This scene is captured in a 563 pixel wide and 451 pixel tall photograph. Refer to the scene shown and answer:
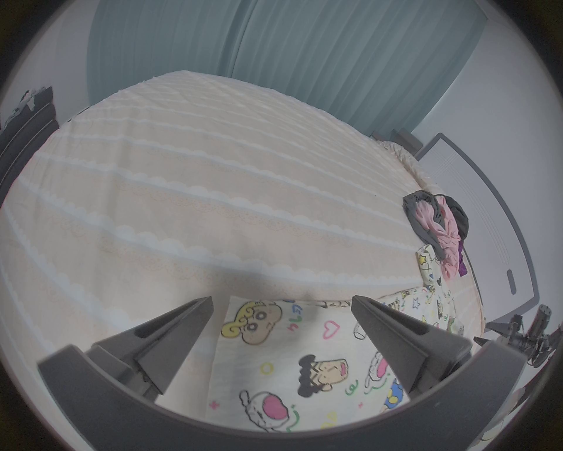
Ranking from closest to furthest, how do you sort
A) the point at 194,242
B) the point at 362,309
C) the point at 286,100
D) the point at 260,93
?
1. the point at 362,309
2. the point at 194,242
3. the point at 260,93
4. the point at 286,100

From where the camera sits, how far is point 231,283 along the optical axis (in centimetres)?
13.3

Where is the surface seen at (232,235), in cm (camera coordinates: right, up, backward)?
(-5.1, -1.0, -16.0)

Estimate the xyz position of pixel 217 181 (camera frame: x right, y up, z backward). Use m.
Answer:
(-0.084, 0.060, -0.193)

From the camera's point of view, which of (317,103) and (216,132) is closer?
(216,132)

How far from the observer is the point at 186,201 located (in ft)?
0.52

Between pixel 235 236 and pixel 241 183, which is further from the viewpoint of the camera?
pixel 241 183

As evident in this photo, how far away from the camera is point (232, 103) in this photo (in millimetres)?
380

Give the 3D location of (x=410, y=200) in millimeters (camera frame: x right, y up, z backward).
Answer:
(452, 88, -424)

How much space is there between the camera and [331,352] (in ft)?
0.41

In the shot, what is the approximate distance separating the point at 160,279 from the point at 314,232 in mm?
185

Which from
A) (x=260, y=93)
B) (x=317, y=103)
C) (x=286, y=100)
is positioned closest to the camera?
(x=260, y=93)

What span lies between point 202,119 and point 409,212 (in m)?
0.61

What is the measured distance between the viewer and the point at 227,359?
9.5cm

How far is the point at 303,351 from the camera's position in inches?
4.61

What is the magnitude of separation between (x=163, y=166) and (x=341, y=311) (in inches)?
11.64

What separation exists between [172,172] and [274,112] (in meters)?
0.43

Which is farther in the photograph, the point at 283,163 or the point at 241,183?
the point at 283,163

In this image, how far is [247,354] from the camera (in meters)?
0.10

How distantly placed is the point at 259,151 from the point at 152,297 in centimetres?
27.2

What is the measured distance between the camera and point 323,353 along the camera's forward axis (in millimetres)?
121

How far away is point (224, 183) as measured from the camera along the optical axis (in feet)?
0.64
